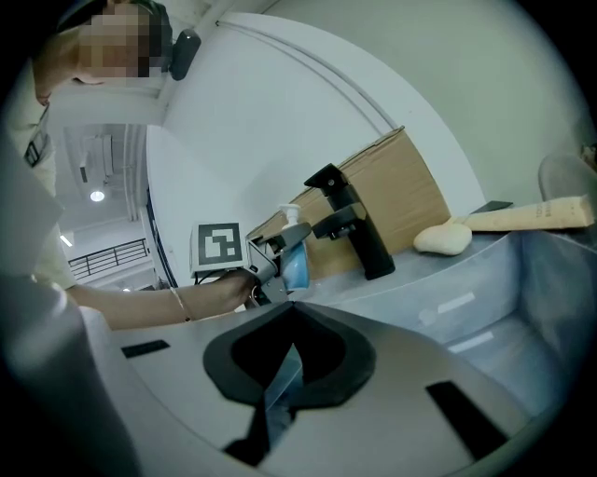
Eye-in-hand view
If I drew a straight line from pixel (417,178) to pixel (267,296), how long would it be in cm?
30.6 cm
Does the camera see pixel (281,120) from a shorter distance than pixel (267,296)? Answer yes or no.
no
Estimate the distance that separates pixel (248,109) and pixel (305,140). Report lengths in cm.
28.2 cm
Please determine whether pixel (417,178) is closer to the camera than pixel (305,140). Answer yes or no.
yes
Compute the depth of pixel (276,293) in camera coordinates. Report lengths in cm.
18.6 cm
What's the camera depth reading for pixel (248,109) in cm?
37.7 cm
